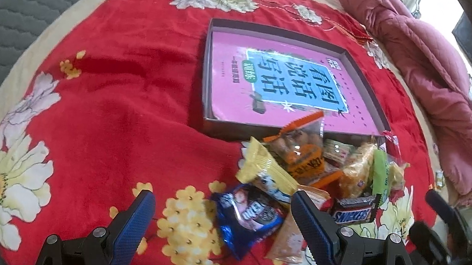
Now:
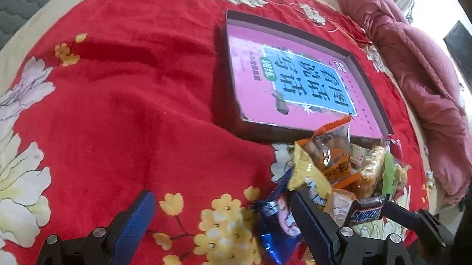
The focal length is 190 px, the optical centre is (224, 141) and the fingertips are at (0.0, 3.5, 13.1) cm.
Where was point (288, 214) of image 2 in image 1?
[247, 208]
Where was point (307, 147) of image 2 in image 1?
[276, 143]
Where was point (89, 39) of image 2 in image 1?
[88, 55]
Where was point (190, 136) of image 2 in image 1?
[161, 135]
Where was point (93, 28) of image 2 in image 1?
[92, 44]
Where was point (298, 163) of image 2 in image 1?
[254, 158]
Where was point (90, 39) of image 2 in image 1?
[89, 55]
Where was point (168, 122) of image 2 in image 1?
[143, 124]
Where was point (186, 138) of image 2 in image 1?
[158, 136]
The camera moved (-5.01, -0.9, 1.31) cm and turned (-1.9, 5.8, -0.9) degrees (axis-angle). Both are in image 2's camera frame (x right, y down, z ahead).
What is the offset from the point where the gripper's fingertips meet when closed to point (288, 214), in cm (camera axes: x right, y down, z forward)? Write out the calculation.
Same point in image 1: (247, 208)
Lens distortion: too large to triangulate
Estimated depth ≈ 14.3 cm
Right of the camera ≈ 5.3 cm
Down from the camera ≈ 6.1 cm
Offset = (right, down, depth) - fingertips = (5.3, 6.1, 14.3) - (0.0, 3.5, 13.1) = (5.3, 2.6, 1.2) cm
Would the fingertips close on that exact spot? no
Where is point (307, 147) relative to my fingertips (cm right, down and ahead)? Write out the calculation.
Same point in image 1: (276, 143)
Lens distortion: too large to triangulate
Estimated depth ≈ 17.6 cm
Right of the camera ≈ 8.2 cm
Down from the camera ≈ 0.6 cm
Offset = (right, down, depth) - fingertips = (8.2, 0.6, 17.6) - (0.0, 3.5, 13.1) = (8.2, -2.9, 4.5) cm
Would the fingertips close on that exact spot? no
